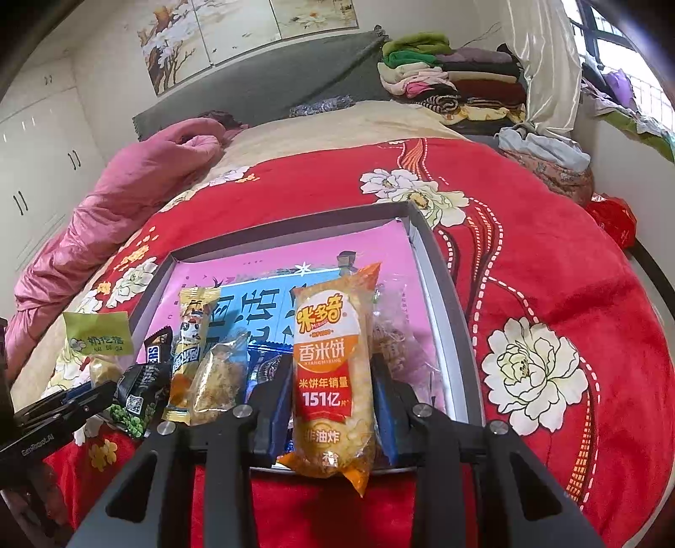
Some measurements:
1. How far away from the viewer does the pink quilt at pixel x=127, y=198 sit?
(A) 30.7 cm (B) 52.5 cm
(B) 52.5 cm
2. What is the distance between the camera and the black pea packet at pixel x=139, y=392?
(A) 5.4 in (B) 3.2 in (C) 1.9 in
(A) 5.4 in
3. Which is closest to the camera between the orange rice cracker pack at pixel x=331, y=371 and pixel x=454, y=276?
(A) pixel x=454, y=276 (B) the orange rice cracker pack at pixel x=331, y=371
(B) the orange rice cracker pack at pixel x=331, y=371
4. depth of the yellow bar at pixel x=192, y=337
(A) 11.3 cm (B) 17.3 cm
(B) 17.3 cm
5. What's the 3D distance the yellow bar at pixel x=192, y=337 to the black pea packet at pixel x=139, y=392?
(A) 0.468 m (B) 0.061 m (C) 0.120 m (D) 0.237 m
(B) 0.061 m
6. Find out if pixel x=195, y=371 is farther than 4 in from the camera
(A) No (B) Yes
(B) Yes
